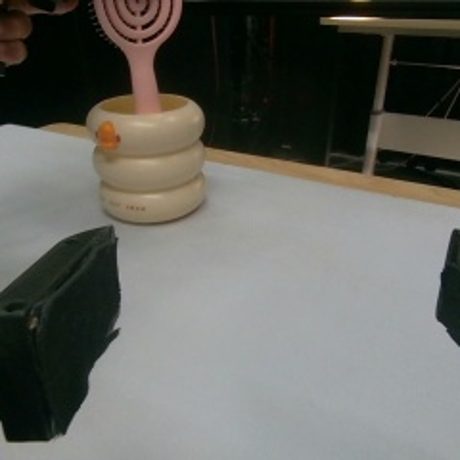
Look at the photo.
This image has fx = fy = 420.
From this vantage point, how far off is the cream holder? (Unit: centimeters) 34.1 centimeters
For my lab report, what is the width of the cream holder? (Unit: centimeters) 9.4 centimeters
